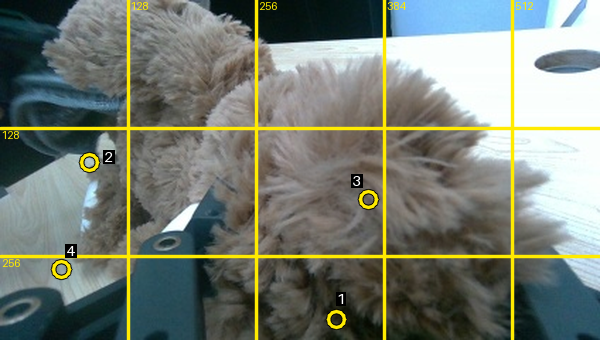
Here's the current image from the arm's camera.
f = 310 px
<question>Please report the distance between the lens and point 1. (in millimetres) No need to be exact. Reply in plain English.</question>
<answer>The photo places point 1 at a depth of 68 mm.</answer>
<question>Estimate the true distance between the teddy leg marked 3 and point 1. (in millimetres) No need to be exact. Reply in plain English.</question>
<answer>The teddy leg marked 3 and point 1 are 28 mm apart.</answer>
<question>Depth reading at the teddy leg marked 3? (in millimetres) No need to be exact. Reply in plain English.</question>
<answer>The scene depth at the teddy leg marked 3 is 67 mm.</answer>
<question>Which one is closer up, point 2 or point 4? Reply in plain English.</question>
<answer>In the depth comparison of point 2 and point 4, the closer one is point 4.</answer>
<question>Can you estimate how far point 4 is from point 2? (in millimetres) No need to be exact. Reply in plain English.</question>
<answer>Point 4 lies at a distance from point 2 of about 229 mm.</answer>
